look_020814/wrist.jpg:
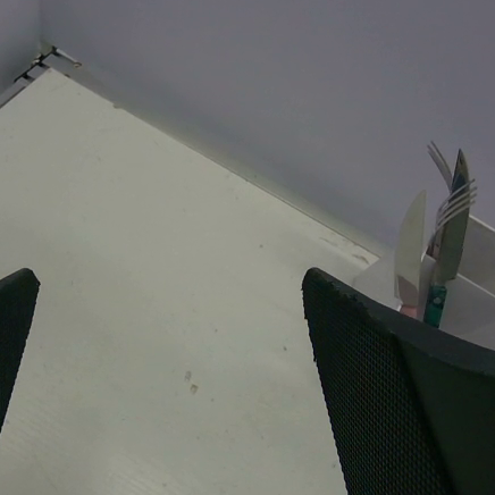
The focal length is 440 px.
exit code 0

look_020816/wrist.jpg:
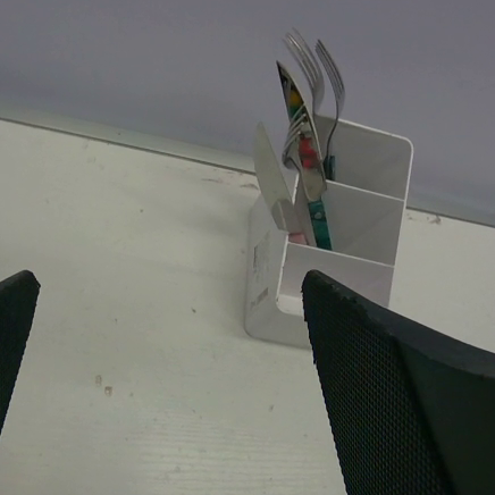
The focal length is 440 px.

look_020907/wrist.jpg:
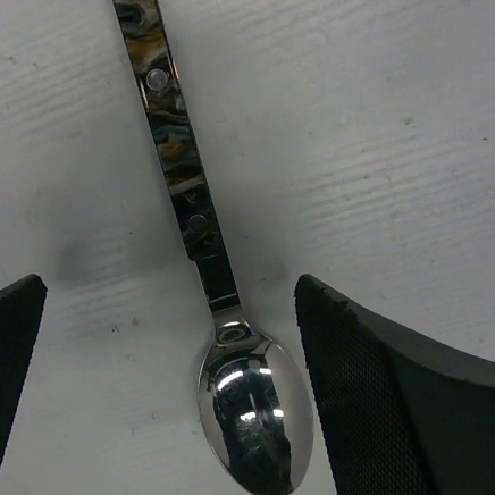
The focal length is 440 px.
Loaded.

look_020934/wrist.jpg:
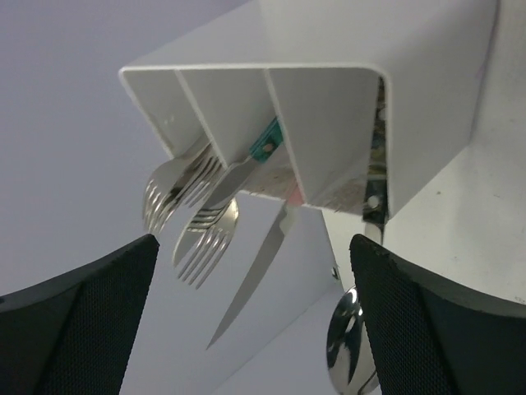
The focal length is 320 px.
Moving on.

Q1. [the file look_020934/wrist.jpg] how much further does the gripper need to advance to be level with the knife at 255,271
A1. Approx. 2.7 centimeters.

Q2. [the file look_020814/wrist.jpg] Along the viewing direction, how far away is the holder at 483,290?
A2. Approx. 36.4 centimeters.

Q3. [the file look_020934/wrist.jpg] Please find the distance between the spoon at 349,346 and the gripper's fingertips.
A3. Approx. 8.2 centimeters.

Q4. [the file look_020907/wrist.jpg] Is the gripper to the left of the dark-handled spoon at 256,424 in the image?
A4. Yes.

